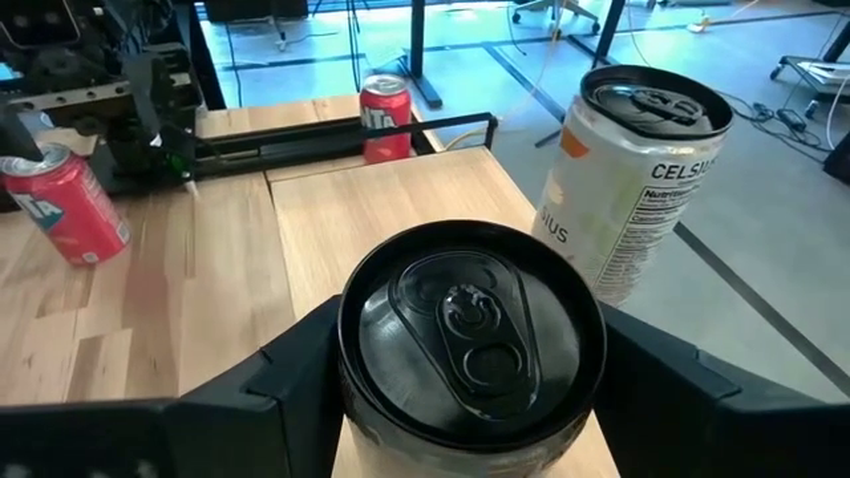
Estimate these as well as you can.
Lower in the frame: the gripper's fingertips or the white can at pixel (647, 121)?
the gripper's fingertips
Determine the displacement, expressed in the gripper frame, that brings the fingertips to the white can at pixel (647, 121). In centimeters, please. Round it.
right by 6 cm, up by 4 cm, forward by 6 cm
